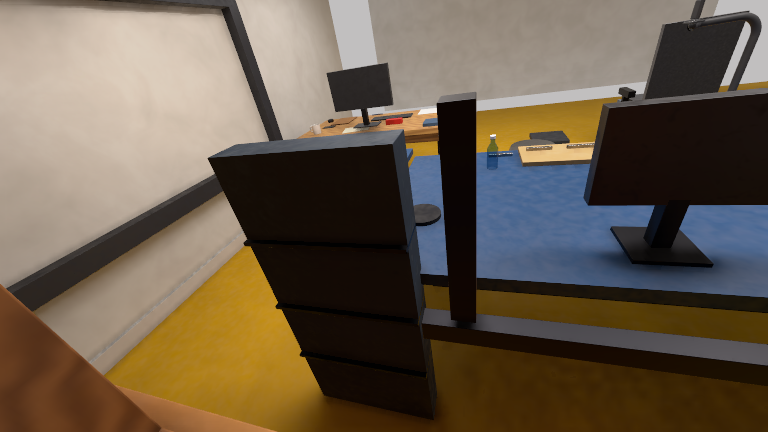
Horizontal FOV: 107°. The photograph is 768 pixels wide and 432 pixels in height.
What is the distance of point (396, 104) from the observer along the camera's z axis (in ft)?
23.97

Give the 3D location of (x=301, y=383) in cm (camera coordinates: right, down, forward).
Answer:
(-43.4, 88.1, 151.8)

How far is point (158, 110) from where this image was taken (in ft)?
6.79

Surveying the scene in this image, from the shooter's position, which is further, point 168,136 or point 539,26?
point 539,26

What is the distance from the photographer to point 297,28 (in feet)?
12.03

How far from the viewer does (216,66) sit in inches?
99.24

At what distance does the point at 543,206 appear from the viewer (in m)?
1.18

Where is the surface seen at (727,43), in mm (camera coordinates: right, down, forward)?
(2799, -1406, 2354)

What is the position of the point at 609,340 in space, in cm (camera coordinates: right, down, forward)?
(47.2, 26.0, 60.4)

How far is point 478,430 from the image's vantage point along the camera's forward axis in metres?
1.22

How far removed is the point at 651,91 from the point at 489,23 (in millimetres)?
4350

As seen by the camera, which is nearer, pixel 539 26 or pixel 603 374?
pixel 603 374

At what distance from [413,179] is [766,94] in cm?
119.0

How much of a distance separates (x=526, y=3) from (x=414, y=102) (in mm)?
2862

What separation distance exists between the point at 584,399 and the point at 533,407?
8.71 inches

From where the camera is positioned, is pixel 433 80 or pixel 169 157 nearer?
pixel 169 157

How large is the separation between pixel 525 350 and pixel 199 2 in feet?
10.20

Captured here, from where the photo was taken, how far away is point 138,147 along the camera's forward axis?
1.95 metres

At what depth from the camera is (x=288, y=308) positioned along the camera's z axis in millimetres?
1078

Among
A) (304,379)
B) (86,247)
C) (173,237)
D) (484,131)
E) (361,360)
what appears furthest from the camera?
(484,131)

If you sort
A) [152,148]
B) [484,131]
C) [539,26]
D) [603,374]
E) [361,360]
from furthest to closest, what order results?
[539,26], [484,131], [152,148], [603,374], [361,360]

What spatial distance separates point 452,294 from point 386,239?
9.18 inches

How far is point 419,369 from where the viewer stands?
1.09 meters
